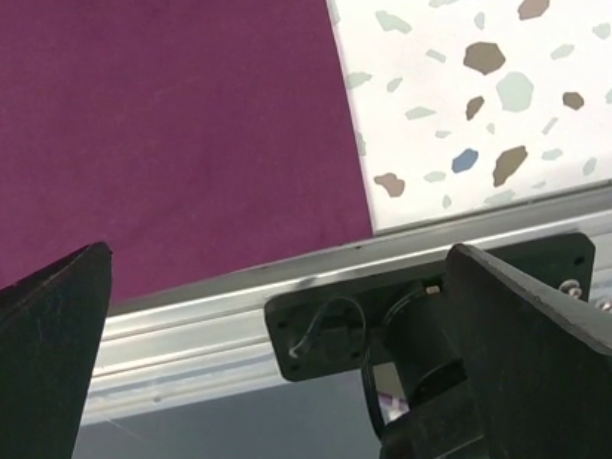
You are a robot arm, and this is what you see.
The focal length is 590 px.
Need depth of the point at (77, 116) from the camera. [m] Roughly 0.265m from the viewpoint.
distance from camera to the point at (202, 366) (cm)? 38.1cm.
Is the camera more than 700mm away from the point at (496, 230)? no
